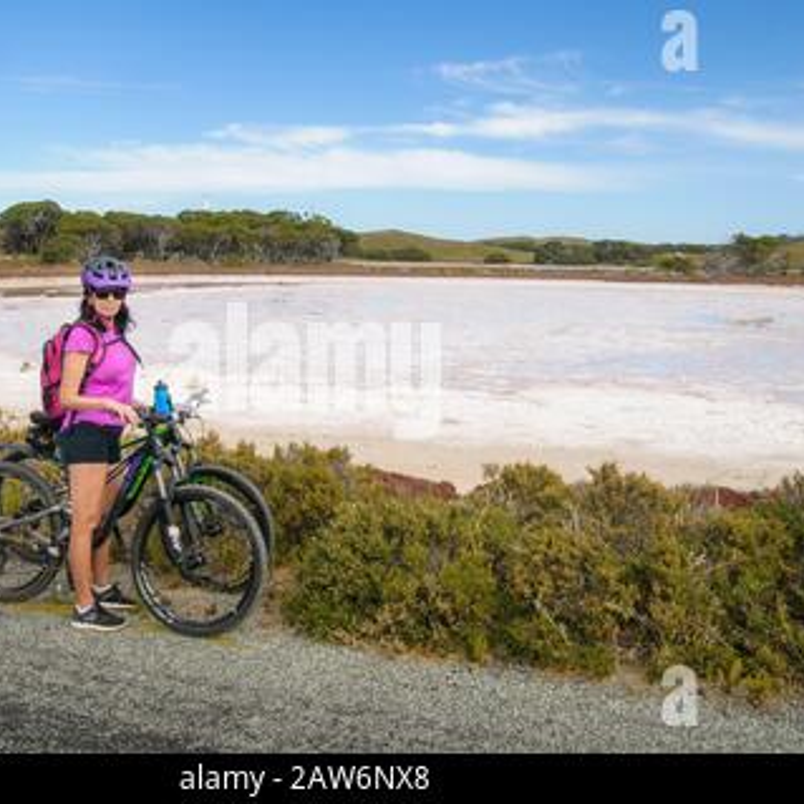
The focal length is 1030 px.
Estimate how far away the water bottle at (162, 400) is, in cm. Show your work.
Opposite edges: (160, 379), (169, 416)
True size ≈ 21.1 cm
Size in the image = sqrt((169 - 160)^2 + (416 - 379)^2) = 38 px
Distance from the camera = focal length * true size / size in the image = 1030 * 21.1 / 38 = 571.9 cm
